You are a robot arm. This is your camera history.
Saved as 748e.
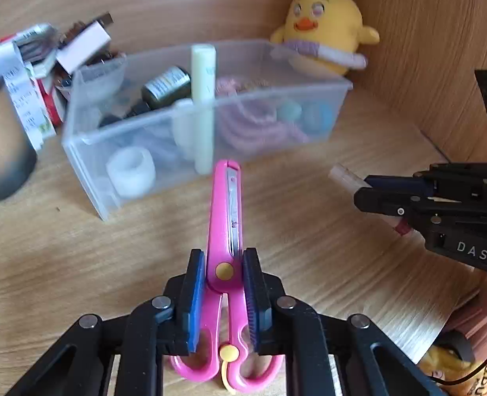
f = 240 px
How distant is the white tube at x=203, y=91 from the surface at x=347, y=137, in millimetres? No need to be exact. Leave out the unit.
202

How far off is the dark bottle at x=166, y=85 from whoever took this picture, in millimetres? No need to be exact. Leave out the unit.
231

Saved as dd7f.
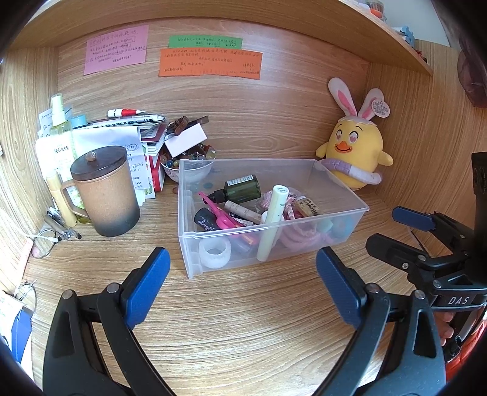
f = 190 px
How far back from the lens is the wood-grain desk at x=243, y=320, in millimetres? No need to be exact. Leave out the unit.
167

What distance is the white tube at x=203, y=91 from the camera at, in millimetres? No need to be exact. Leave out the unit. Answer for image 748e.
147

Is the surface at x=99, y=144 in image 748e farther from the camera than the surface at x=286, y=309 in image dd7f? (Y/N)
N

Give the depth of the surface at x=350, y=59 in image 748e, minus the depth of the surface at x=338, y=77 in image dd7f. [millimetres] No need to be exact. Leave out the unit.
-62

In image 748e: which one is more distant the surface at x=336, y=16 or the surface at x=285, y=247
surface at x=336, y=16

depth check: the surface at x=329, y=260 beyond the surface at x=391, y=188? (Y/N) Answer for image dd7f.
N

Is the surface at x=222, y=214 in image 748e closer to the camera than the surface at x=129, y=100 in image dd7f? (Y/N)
Y

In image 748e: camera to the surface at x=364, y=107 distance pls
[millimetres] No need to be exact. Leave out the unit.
342

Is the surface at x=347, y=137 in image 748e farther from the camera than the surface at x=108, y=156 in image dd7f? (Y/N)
Y

